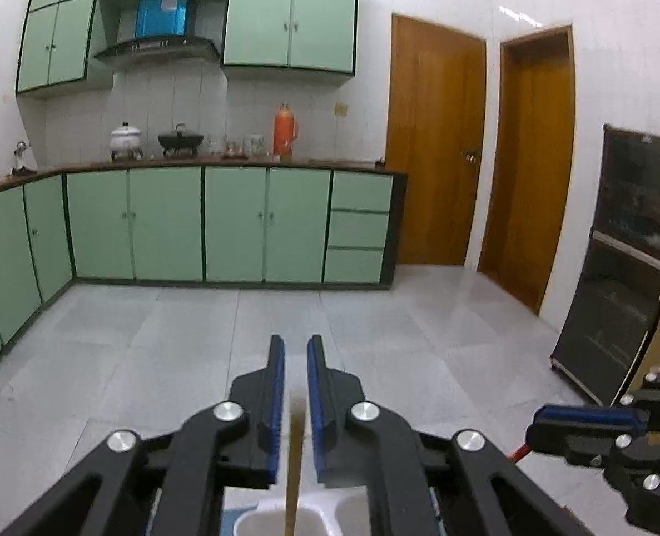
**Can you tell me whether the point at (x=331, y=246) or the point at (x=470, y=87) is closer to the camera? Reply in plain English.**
Between the point at (x=470, y=87) and the point at (x=331, y=246), the nearer to the camera turns out to be the point at (x=331, y=246).

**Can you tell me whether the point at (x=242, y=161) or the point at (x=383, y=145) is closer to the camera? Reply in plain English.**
Between the point at (x=383, y=145) and the point at (x=242, y=161), the nearer to the camera turns out to be the point at (x=242, y=161).

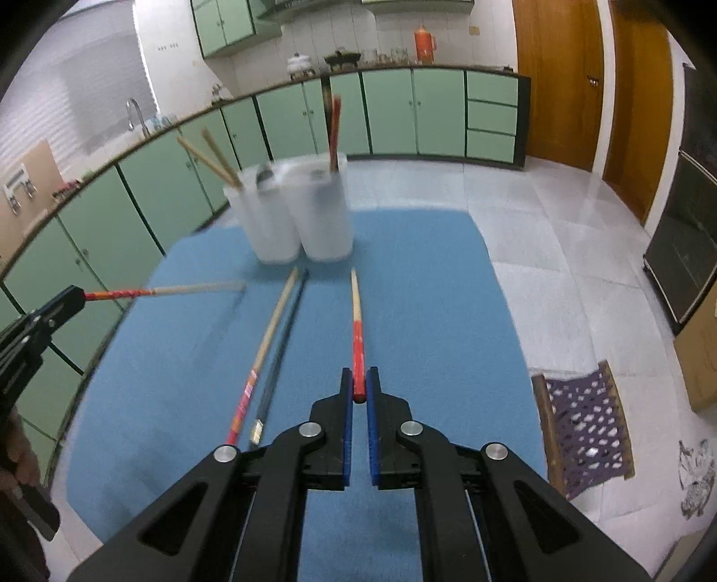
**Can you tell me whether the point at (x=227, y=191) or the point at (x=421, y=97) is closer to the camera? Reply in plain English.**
Between the point at (x=421, y=97) and the point at (x=227, y=191), the nearer to the camera turns out to be the point at (x=227, y=191).

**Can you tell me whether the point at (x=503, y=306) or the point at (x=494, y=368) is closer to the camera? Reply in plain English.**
Between the point at (x=494, y=368) and the point at (x=503, y=306), the nearer to the camera turns out to be the point at (x=494, y=368).

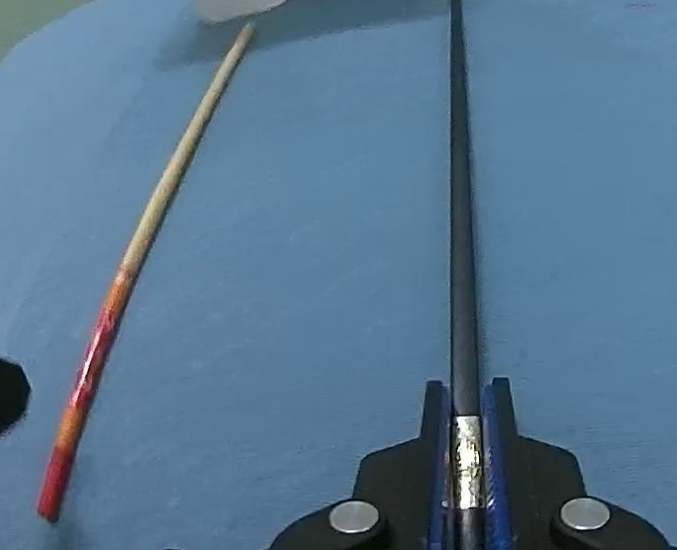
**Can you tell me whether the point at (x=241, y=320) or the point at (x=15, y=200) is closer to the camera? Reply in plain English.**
Between the point at (x=15, y=200) and the point at (x=241, y=320), the nearer to the camera turns out to be the point at (x=241, y=320).

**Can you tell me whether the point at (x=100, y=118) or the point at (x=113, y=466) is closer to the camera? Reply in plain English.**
Between the point at (x=113, y=466) and the point at (x=100, y=118), the nearer to the camera turns out to be the point at (x=113, y=466).

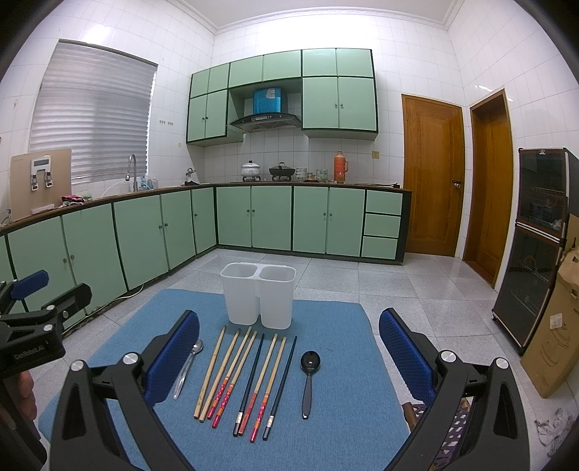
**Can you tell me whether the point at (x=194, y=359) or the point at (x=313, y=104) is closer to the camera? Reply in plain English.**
Between the point at (x=313, y=104) and the point at (x=194, y=359), the nearer to the camera turns out to be the point at (x=194, y=359).

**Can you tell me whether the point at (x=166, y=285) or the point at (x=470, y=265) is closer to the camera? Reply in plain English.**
Between the point at (x=470, y=265) and the point at (x=166, y=285), the nearer to the camera turns out to be the point at (x=166, y=285).

